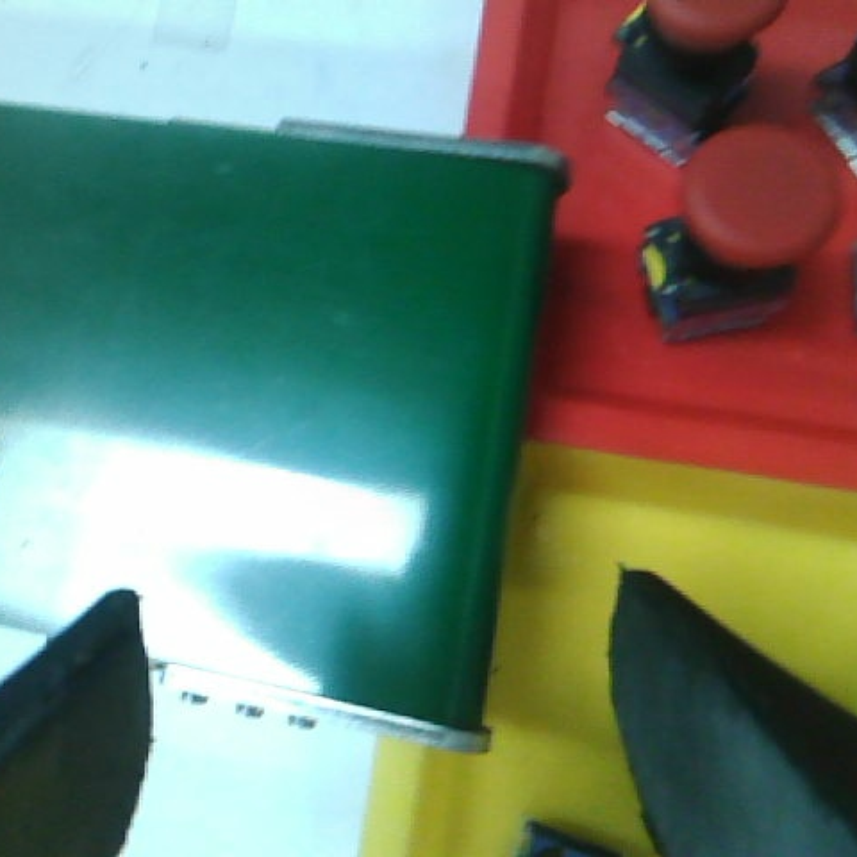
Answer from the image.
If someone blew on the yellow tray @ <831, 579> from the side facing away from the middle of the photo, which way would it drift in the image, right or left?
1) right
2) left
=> 2) left
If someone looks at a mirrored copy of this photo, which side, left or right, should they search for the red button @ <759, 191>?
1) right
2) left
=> 2) left
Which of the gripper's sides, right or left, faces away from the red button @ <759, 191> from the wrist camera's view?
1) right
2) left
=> 2) left
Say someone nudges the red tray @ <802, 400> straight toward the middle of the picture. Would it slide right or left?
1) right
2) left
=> 2) left
